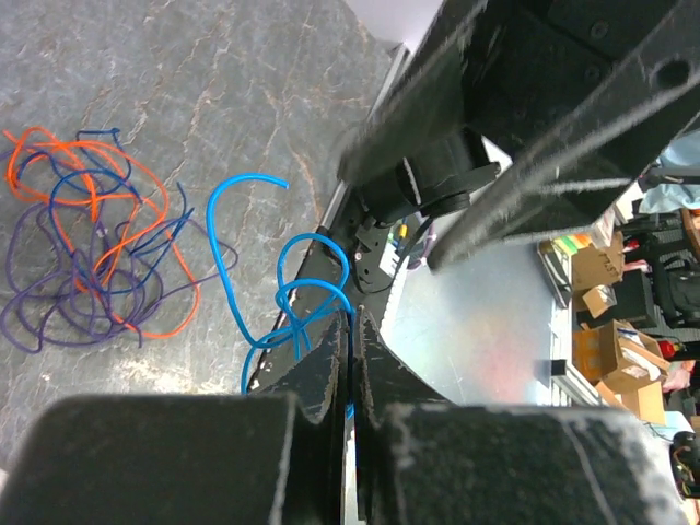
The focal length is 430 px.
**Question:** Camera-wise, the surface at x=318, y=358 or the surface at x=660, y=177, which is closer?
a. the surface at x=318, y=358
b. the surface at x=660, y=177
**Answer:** a

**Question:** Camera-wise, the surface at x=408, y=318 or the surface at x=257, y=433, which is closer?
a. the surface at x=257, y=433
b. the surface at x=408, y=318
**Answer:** a

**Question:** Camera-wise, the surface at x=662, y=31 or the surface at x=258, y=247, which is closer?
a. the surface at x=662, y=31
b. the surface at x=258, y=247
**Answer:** a

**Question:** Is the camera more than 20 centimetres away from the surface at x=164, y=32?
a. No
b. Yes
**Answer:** b

